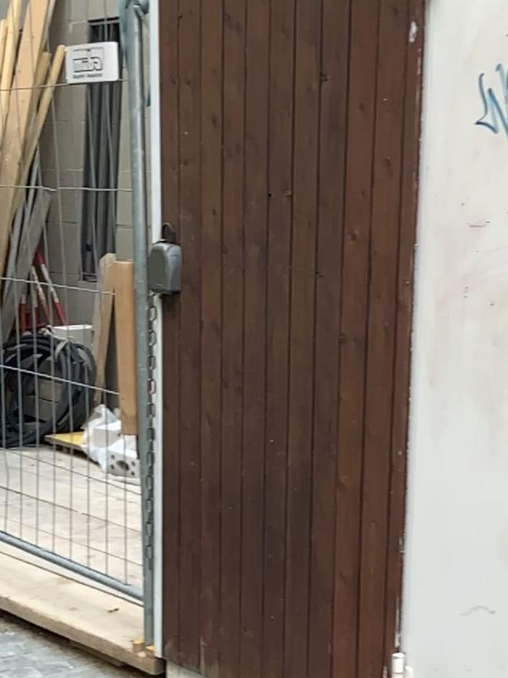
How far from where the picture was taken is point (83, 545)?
469 centimetres

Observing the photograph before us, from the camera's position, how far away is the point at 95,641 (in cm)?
404

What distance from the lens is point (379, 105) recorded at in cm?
293

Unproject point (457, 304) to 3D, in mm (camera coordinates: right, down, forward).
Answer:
(443, -76, 2800)

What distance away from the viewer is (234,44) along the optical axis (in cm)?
330

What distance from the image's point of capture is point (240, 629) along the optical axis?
136 inches

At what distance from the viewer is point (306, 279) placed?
10.3 feet

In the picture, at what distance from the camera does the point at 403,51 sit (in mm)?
2877

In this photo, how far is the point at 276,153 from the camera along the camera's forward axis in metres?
3.20

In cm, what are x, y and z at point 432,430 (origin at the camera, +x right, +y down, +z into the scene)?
(40, 21, 287)

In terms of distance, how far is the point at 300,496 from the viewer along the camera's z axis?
3202 mm
